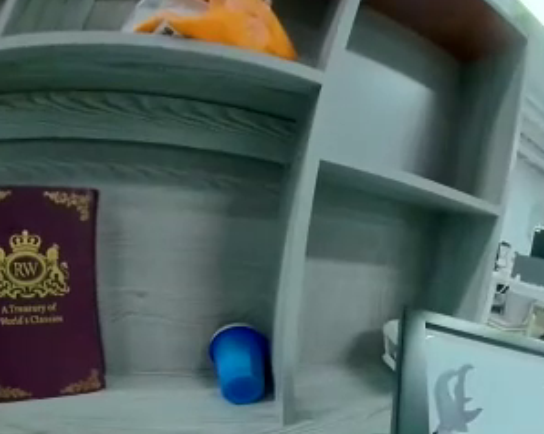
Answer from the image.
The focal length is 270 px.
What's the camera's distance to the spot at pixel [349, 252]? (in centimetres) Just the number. 38.6
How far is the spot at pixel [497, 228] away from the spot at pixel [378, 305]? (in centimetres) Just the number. 21.5
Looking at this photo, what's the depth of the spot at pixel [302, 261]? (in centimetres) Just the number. 24.8
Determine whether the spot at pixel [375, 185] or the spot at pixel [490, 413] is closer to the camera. spot at pixel [490, 413]
